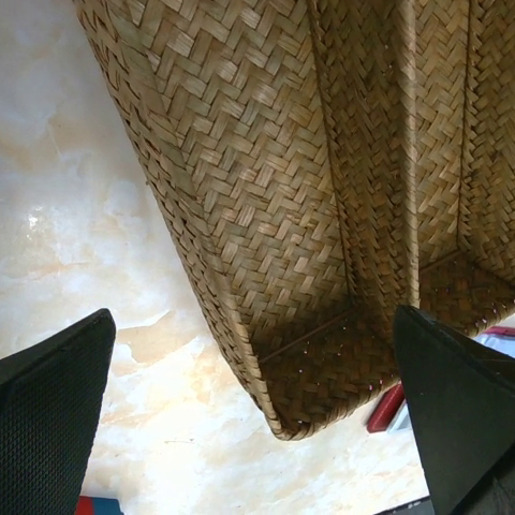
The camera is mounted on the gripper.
Query: Should the jaws be shifted right to match up with the wicker basket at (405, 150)? (Y/N)
Result: Y
Query: Tell me whether the jaws would still fall short of the wicker basket once pushed 2 cm along their axis. (Y/N)
Result: Y
